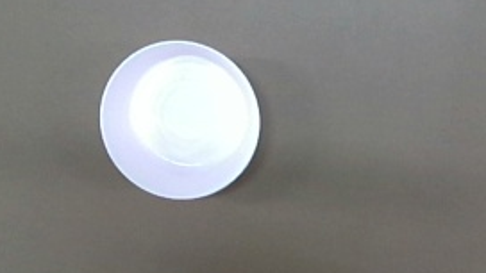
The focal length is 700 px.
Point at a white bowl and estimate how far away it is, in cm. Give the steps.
Pixel: (179, 118)
Opposite edges: (100, 120), (259, 120)
Span in pixels = 259 - 100 = 159 px
Physical span ≈ 12.4 cm
Distance = focal length · physical span / span in pixels = 700 · 12.4 / 159 = 54.6 cm
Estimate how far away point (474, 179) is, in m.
0.572
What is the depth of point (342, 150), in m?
0.567
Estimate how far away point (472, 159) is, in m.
0.569
